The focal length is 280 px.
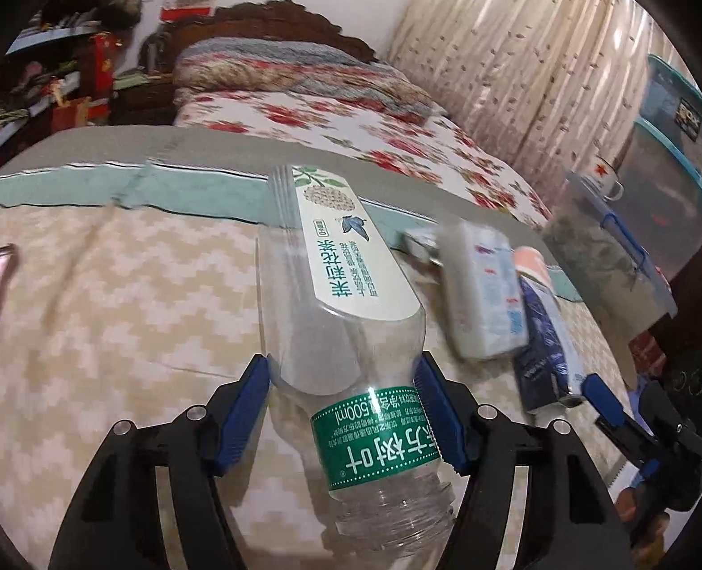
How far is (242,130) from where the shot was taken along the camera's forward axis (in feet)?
1.81

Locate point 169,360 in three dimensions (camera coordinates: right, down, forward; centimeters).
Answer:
(-9.3, 3.8, 11.5)

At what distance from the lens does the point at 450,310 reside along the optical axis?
0.18 metres

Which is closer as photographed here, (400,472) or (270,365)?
(400,472)

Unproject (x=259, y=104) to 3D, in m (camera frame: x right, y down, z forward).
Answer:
(-0.315, -0.640, 0.780)

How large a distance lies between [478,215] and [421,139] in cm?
79.3

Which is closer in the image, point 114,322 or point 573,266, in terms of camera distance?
point 114,322

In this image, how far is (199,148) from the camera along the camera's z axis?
277 millimetres

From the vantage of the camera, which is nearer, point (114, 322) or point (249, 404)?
point (249, 404)

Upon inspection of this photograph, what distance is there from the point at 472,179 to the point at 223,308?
0.95 m

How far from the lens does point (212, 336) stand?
13.5 cm

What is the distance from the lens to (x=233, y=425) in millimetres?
69

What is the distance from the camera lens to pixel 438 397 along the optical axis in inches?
3.23

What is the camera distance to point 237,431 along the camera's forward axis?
71 millimetres

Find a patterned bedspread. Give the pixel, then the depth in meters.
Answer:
[126, 314], 0.118 meters

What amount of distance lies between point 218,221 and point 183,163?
0.12 metres

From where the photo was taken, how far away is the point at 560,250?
1.917 ft

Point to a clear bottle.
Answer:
(346, 350)

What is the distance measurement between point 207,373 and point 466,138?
166.5 cm
